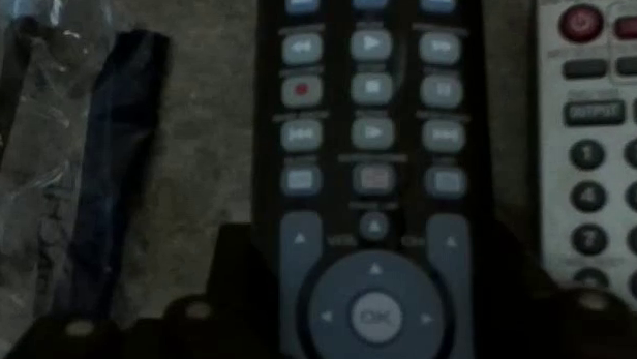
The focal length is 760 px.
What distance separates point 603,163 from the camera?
168 mm

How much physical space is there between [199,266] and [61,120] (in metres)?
0.053

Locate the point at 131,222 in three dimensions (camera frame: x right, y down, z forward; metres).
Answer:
(-0.052, 0.012, 0.206)

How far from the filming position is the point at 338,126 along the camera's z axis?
14.6cm

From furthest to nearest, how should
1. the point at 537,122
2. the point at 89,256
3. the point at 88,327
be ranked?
1. the point at 89,256
2. the point at 537,122
3. the point at 88,327

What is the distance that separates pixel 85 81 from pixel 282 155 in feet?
0.253

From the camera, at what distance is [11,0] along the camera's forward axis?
184 mm

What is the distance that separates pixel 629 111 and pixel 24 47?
14.3cm

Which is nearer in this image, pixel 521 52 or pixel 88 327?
pixel 88 327

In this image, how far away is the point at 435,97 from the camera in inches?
5.80

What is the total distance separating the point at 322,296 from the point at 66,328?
0.156 feet

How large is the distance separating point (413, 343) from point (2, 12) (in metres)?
0.128

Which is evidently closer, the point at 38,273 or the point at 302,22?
the point at 302,22

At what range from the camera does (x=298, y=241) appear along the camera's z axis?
0.143 m

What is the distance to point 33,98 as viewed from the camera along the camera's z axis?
189 mm

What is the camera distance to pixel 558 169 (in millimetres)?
169

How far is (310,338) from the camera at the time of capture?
0.139m

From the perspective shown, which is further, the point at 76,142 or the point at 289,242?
the point at 76,142

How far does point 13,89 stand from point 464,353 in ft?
0.411

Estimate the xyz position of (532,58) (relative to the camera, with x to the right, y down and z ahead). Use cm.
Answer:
(4.8, -2.8, 17.9)

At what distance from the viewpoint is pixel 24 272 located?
19.0 cm

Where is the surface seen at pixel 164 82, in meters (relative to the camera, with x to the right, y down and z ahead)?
(-0.042, -0.027, 0.206)

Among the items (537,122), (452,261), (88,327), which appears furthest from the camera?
(537,122)
